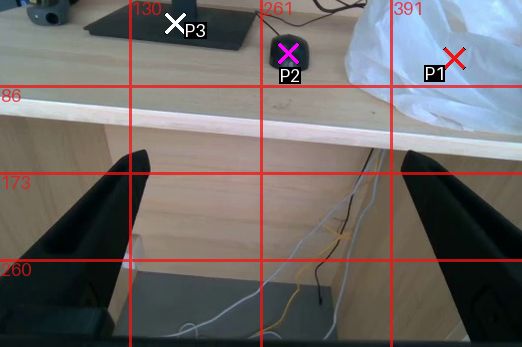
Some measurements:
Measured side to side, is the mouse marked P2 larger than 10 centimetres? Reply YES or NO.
NO
